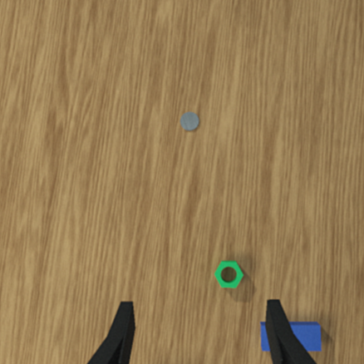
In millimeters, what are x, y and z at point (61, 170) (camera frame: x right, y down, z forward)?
(-132, -13, 458)

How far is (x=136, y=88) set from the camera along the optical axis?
0.457 metres

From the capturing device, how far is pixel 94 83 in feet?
1.517

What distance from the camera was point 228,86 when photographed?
1.461 ft

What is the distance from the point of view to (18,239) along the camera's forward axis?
457 mm

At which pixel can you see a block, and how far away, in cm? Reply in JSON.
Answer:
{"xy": [303, 333], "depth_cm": 40.1}

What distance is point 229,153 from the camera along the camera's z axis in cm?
43.9

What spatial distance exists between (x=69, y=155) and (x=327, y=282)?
1.012 feet

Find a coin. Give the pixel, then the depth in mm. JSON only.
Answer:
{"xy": [189, 120], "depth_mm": 445}

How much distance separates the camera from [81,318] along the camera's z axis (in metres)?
0.442

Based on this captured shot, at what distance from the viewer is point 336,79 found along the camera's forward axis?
433mm

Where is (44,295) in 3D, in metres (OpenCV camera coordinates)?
(-0.147, 0.121, 0.449)

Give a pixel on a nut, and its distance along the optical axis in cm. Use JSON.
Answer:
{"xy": [223, 282], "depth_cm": 41.5}

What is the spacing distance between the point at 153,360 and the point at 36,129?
28.1 centimetres

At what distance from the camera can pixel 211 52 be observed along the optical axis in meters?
0.451
